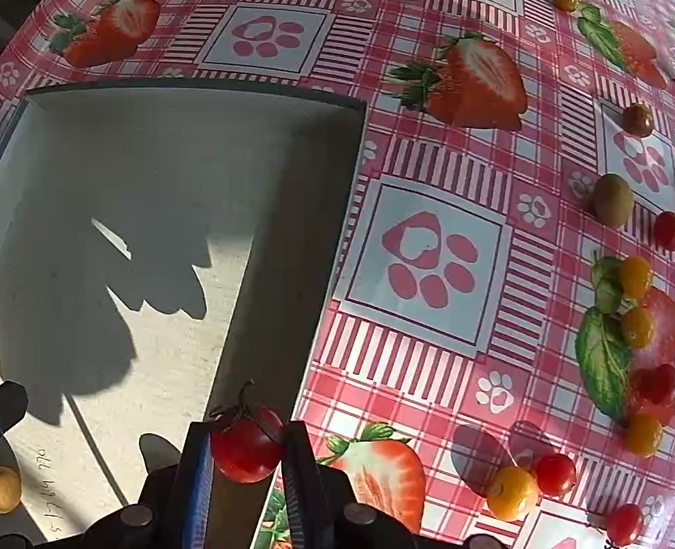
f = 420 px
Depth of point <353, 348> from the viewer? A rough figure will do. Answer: 19 cm
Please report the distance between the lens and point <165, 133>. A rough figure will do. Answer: 22 cm
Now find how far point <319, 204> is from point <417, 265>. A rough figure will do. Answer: 5 cm
